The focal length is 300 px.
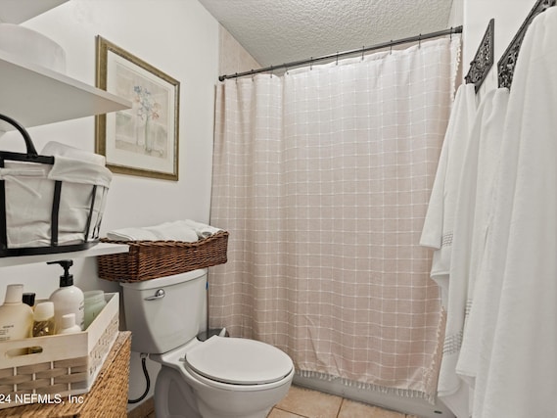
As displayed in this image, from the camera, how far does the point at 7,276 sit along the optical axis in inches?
40.3

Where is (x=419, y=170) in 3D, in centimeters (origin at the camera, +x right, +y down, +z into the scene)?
(73, -20, 154)

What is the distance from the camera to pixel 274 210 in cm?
188

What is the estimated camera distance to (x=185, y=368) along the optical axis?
1.28 m

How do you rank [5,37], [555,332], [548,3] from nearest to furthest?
1. [555,332]
2. [548,3]
3. [5,37]

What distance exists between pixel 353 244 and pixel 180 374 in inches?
41.7

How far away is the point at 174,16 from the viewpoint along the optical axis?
67.4 inches

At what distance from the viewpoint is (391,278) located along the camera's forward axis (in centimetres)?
160

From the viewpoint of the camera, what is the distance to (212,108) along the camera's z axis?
206 cm

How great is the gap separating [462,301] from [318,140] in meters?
1.20

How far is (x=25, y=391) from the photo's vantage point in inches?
25.9

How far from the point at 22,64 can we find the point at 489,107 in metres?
1.04

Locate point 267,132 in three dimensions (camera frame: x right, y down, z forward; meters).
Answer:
(-0.06, -0.48, 1.90)

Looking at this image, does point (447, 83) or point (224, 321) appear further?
point (224, 321)

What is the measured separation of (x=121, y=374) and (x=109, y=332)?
5.8 inches

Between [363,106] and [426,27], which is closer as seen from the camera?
[363,106]

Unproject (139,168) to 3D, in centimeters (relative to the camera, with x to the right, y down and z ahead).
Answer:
(-68, -20, 151)

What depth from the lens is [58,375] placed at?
26.9 inches

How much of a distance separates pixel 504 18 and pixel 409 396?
171 centimetres

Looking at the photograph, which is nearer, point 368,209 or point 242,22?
point 368,209

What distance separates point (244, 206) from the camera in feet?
6.50

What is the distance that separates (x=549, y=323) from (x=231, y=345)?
4.26ft

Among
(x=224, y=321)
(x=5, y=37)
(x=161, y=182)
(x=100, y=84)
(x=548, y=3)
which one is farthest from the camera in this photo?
(x=224, y=321)
